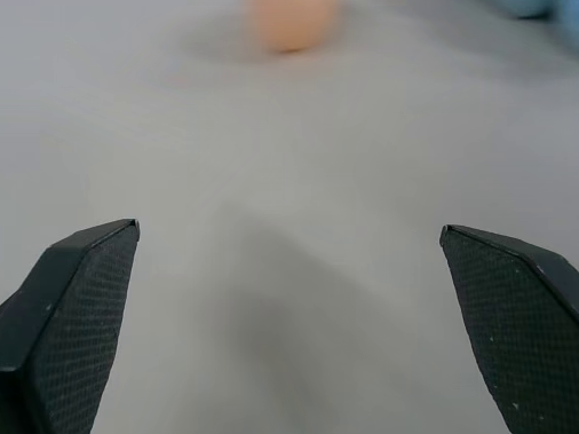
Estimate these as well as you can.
Which one is less deep in the scene, the loose egg seen at [293, 4] or the surface at [90, 342]?
Answer:
The surface at [90, 342]
Which is further off, the surface at [61, 417] or the surface at [262, 417]?
Answer:
The surface at [262, 417]
Based on this photo, what's the distance between the loose egg seen at [293, 4] and the surface at [557, 371] in mm?
Answer:
179 mm
What depth does the camera see the surface at [58, 250] at in mm?
Answer:
71 mm
Distance of the surface at [557, 371] from the lens in mm?
Answer:
68 mm
depth of the surface at [528, 410]
(Unit: mm)
Answer:
73 mm
